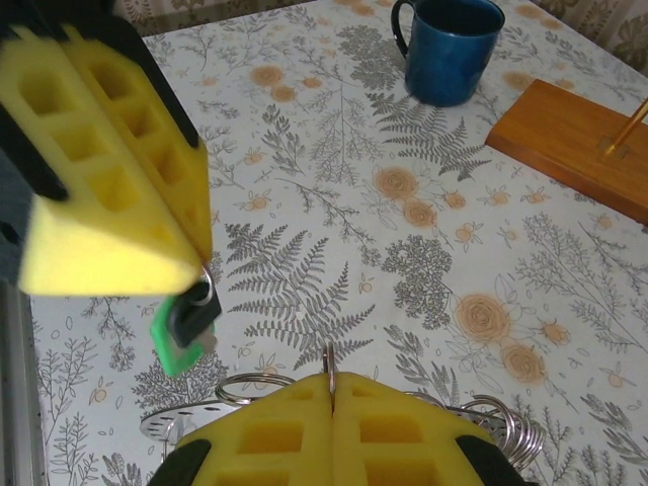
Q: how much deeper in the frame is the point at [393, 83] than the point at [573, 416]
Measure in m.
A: About 0.20 metres
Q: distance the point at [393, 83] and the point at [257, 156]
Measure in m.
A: About 0.19 metres
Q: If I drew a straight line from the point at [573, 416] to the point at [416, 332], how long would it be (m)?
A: About 0.12 metres
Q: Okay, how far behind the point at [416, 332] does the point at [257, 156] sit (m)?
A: About 0.10 metres
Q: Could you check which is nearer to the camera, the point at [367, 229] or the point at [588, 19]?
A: The point at [367, 229]
